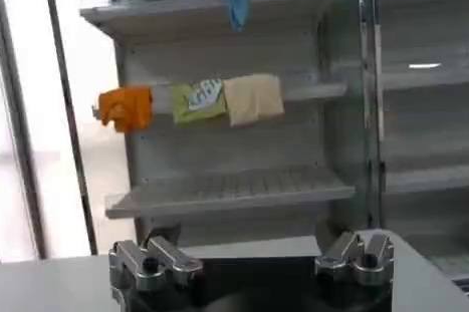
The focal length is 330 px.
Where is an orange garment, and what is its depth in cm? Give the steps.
Pixel: (127, 101)
Opposite edges: (99, 109), (151, 109)
Span in pixels = 151 - 99 = 52 px
Real span: about 18.2 cm
Distance = focal length * real span / span in pixels = 330 * 18.2 / 52 = 115.5 cm
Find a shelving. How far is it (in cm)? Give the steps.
Pixel: (275, 186)
Opposite edges: (108, 201), (340, 180)
Span in pixels = sqrt((340 - 108)^2 + (201 - 180)^2) = 233 px
Real span: about 90.3 cm
Distance = focal length * real span / span in pixels = 330 * 90.3 / 233 = 127.9 cm
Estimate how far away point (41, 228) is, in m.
1.880
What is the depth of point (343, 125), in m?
1.246
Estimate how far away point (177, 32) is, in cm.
140.5
